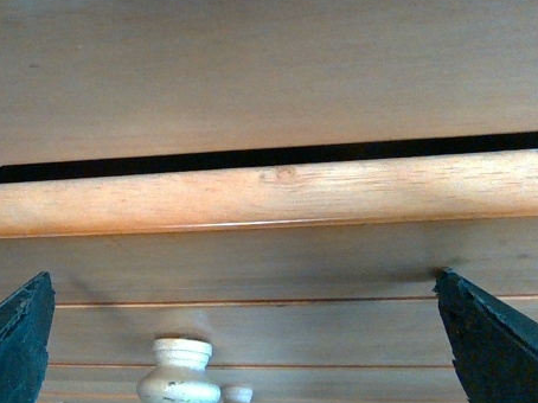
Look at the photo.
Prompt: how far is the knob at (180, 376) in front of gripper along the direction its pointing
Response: Roughly 0.9 centimetres.

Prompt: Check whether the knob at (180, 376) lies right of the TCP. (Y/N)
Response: N

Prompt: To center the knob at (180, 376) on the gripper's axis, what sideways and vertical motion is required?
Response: Left by 1.3 centimetres; down by 4.3 centimetres.

